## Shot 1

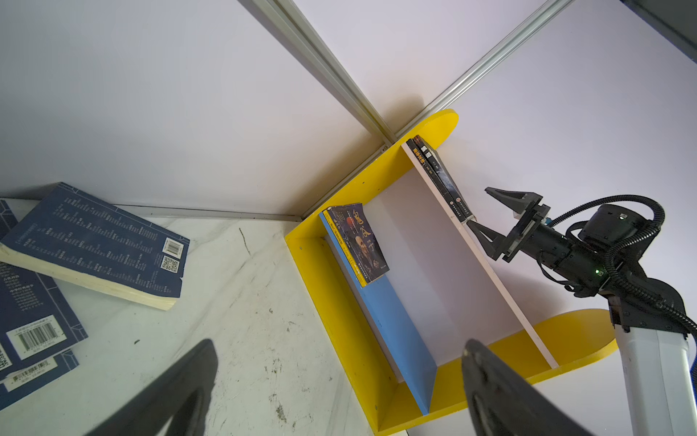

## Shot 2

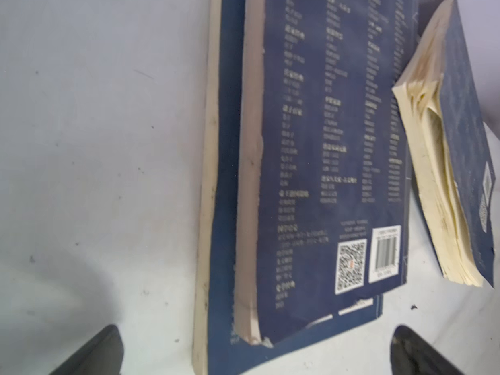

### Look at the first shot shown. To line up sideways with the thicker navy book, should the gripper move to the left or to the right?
Left.

